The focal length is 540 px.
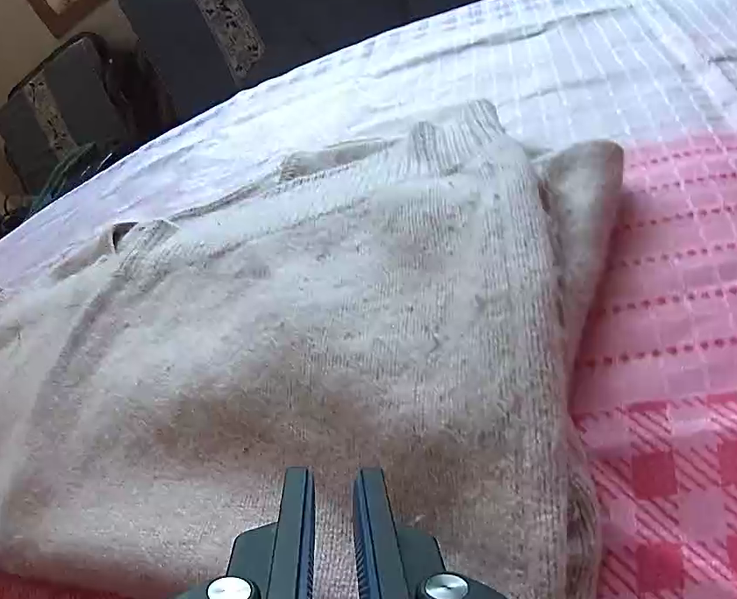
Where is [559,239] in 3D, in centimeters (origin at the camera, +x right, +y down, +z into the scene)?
(6.5, -2.1, 17.7)

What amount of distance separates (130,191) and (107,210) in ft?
0.098

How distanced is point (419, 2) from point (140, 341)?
104.3 centimetres

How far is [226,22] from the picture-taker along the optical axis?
3.968ft

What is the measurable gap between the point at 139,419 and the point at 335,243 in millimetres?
104

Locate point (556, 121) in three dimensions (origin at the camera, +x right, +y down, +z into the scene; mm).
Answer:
(100, -95, 263)

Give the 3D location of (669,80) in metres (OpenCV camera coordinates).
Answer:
(0.167, -0.124, 0.250)

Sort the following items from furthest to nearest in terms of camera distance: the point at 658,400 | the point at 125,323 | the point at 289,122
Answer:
1. the point at 289,122
2. the point at 125,323
3. the point at 658,400

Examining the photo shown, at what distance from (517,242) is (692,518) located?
96 mm

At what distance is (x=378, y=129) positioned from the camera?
33.7 cm

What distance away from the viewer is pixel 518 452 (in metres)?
0.122

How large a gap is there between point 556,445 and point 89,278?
29.7 cm

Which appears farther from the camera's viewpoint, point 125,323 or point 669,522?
point 125,323

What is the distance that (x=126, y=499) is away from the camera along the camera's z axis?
169 mm

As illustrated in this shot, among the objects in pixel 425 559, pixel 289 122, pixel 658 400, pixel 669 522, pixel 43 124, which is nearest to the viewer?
pixel 425 559

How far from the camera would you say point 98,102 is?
139.7cm

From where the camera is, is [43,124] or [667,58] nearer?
[667,58]

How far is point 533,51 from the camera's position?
1.095ft

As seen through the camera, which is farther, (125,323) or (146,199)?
(146,199)

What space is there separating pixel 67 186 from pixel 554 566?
54.39 inches

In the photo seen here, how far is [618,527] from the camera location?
12.2 centimetres

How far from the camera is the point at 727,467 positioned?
118 millimetres

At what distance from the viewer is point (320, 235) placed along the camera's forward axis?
0.226 m
